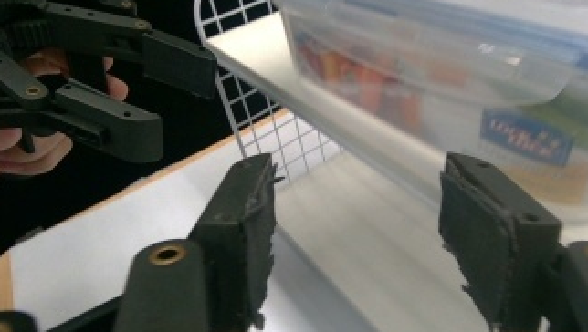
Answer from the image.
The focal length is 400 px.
Query: Which is at a greater distance from the camera, the spot at pixel x=519, y=77 or the spot at pixel x=55, y=31?
(1) the spot at pixel x=55, y=31
(2) the spot at pixel x=519, y=77
Result: 1
Query: How far is the spot at pixel x=178, y=212 from me, looking through this camera?
(1) 10.8 inches
(2) 3.4 inches
(3) 19.2 inches
(4) 6.1 inches
Result: 3
Query: Determine whether the spot at pixel x=216, y=292 is positioned farther from the camera than the spot at pixel x=499, y=117.
(1) Yes
(2) No
Result: 2
Query: farther from camera: the spot at pixel x=66, y=276 or the spot at pixel x=90, y=137?
(1) the spot at pixel x=90, y=137
(2) the spot at pixel x=66, y=276
Result: 2
Query: What's the as-the-crow-flies distance from the spot at pixel x=519, y=77 to the spot at pixel x=55, y=31?
(1) 3.2 inches
(2) 8.3 inches
(3) 2.0 inches
(4) 5.2 inches
Result: 2
